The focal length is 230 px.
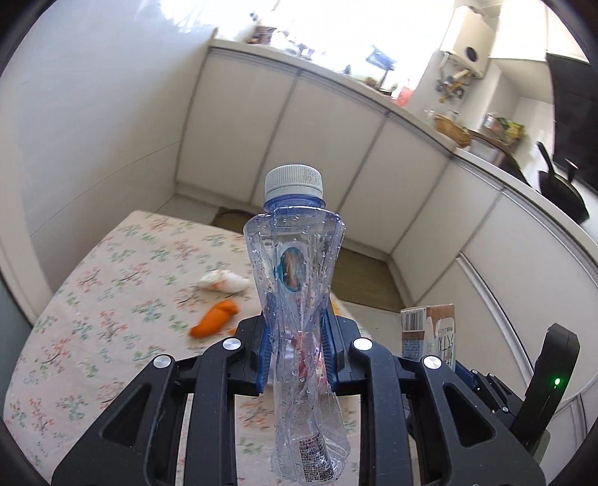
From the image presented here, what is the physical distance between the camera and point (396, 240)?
1.18 meters

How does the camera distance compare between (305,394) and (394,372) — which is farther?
(305,394)

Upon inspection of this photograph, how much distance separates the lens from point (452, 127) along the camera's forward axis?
2.811 feet

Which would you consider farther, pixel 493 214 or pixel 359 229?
pixel 359 229

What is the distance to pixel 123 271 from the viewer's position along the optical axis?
329 mm

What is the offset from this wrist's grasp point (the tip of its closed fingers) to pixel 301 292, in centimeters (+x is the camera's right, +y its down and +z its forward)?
(0.1, -1.5, -3.8)

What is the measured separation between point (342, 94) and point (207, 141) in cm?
60.6

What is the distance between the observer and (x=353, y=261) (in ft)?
3.86

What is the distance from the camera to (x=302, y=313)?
0.09m

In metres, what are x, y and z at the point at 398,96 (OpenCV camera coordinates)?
(0.666, -0.991, 1.208)

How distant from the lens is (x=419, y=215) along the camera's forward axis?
1.07 metres

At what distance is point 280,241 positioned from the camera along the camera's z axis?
0.10 meters

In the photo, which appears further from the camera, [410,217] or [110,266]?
[410,217]

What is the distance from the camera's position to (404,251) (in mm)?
1115

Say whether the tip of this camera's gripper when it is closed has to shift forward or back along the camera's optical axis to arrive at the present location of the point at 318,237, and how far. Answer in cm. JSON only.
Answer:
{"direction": "back", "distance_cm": 3.5}

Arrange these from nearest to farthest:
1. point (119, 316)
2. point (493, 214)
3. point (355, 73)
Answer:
point (119, 316) → point (493, 214) → point (355, 73)

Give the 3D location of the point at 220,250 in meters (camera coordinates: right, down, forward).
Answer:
(-0.165, 0.013, 0.470)

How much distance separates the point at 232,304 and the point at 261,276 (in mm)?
294

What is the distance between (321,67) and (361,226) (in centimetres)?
77.1

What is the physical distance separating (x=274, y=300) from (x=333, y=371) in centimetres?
3.8

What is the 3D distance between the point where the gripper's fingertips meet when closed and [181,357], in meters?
0.26

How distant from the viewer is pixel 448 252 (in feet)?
2.67

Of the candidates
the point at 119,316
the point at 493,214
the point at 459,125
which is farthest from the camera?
the point at 459,125

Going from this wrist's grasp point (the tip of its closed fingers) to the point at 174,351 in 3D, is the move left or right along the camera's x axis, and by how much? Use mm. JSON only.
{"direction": "left", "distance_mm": 182}

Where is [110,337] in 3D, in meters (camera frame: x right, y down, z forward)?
(-0.279, 0.138, 0.234)

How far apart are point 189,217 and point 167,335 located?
2.541 ft

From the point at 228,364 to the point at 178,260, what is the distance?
394 mm
